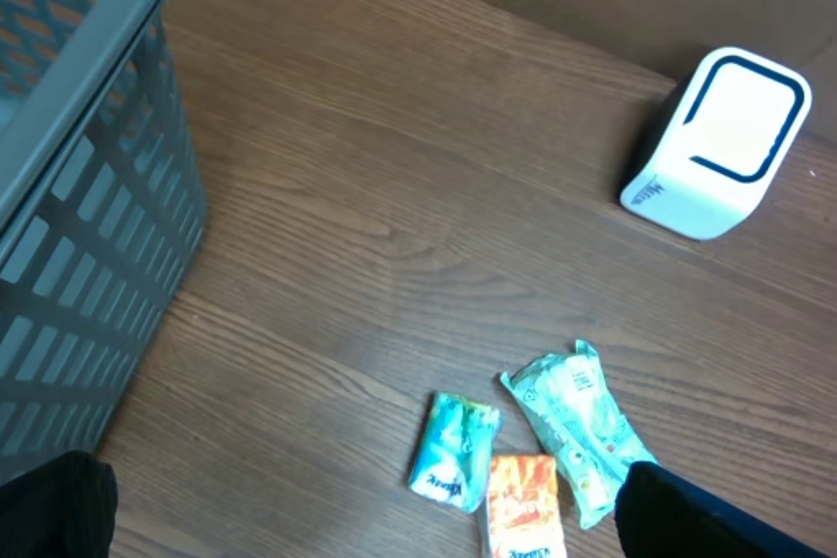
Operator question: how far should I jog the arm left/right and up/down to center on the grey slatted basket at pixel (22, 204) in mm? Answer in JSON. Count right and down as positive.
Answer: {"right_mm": -103, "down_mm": -26}
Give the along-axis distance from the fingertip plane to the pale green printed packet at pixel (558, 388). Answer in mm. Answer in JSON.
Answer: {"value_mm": 263}
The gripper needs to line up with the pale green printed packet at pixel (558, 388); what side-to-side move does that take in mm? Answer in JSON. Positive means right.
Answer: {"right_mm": 150}
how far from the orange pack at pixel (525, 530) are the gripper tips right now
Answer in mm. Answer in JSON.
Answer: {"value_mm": 329}
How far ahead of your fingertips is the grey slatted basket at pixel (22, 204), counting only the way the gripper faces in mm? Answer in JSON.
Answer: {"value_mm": 87}
